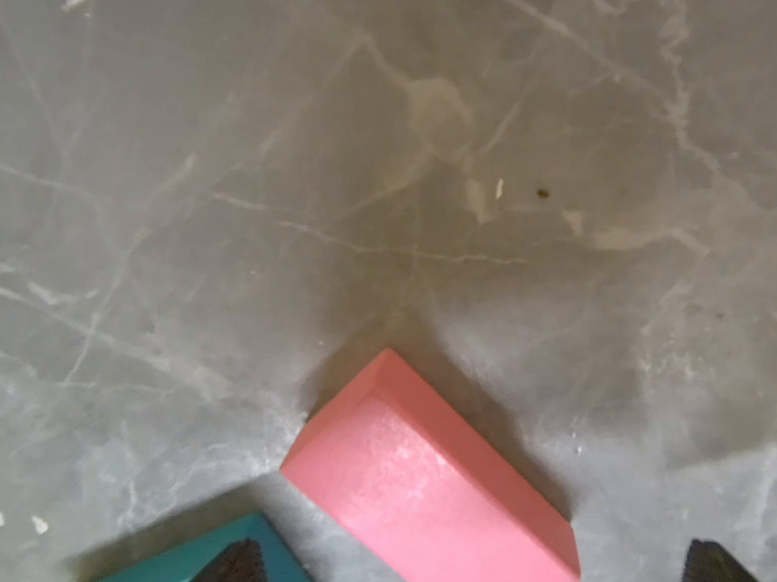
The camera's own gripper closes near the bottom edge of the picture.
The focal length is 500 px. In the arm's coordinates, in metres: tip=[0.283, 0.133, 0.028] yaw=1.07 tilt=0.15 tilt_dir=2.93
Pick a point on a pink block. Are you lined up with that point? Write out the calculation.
Pink block: pixel (387, 460)
Spot straight below the gripper: (467, 546)
Offset right in the image ≈ -0.016 m
Offset up in the image ≈ 0.019 m
Image right, in the arm's axes = (cos(yaw), sin(yaw)) = (cos(1.07), sin(1.07)) = (0.480, 0.877)
Image up, in the arm's axes = (-sin(yaw), cos(yaw)) = (-0.877, 0.480)
Move = offset right × image right + offset up × image up = -0.016 × (0.480, 0.877) + 0.019 × (-0.877, 0.480) = (-0.024, -0.005) m
Goal = tip + move = (0.283, 0.133) + (-0.024, -0.005) = (0.259, 0.128) m
Distance to move = √((-0.024)² + (-0.005)²) = 0.025 m
Lined up (within 0.02 m)? 0.025 ≥ 0.02, so no
